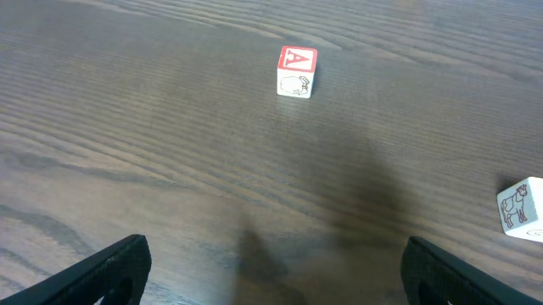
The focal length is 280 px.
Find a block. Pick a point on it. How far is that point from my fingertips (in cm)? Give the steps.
Where the fingertips would meet: pixel (270, 250), depth ≈ 9.5 cm
Block: pixel (297, 66), depth ≈ 22.4 cm
Ahead = object depth − fingertip depth = 22.4 − 9.5 = 12.9 cm
Right of the fingertips ≈ 2.0 cm
Down from the fingertips ≈ -10.4 cm
Straight-line distance = √(ahead² + right² + down²) = √(12.9² + 2.0² + (-10.4)²) = 16.7 cm
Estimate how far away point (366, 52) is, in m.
0.276
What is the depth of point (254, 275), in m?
0.173
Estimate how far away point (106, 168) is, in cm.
21.2
